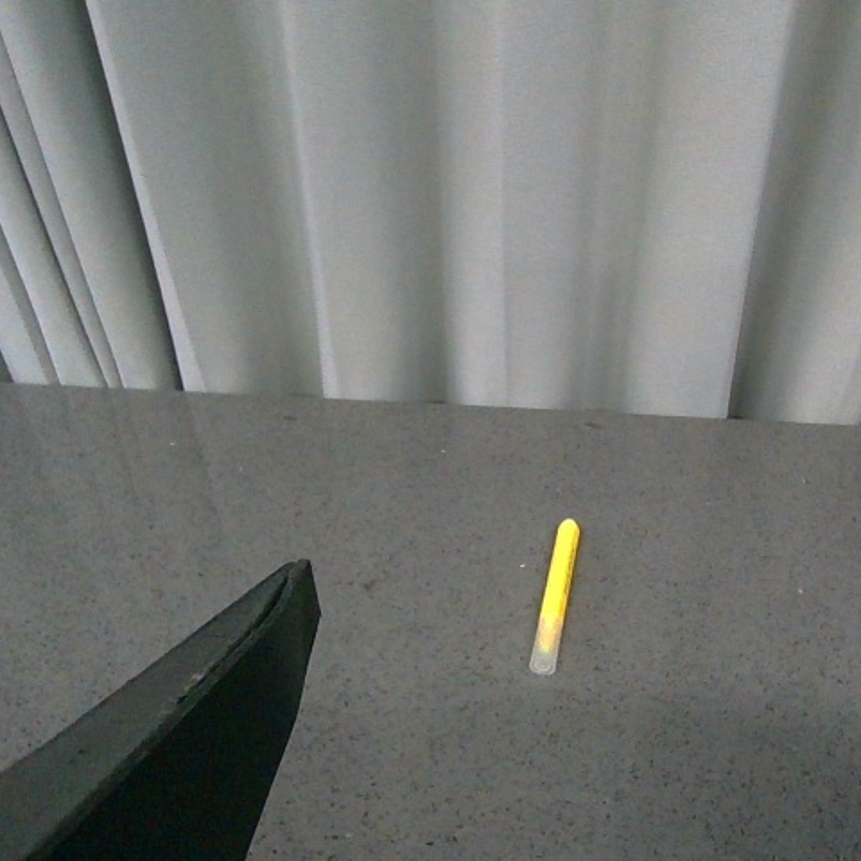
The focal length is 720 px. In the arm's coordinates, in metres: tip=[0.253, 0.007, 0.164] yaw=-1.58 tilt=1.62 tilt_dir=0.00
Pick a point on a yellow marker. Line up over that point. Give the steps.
Yellow marker: pixel (544, 655)
Where the gripper would land: below the picture
Gap right in the picture ~ 0.004 m
Gap up in the picture ~ 0.239 m
Picture right, in the arm's axes = (cos(yaw), sin(yaw)) = (cos(-1.58), sin(-1.58)) = (-0.009, -1.000)
Picture up, in the arm's axes = (-sin(yaw), cos(yaw)) = (1.000, -0.009)
Move = gap right * picture right + gap up * picture up = 0.004 * (-0.009, -1.000) + 0.239 * (1.000, -0.009) = (0.239, -0.006) m
Target = tip + move = (0.253, 0.007) + (0.239, -0.006) = (0.492, 0.001) m
Distance to move = sqrt(0.239**2 + (-0.006)**2) = 0.239 m
Already lined up (within 0.02 m)? 0.239 >= 0.02, so no
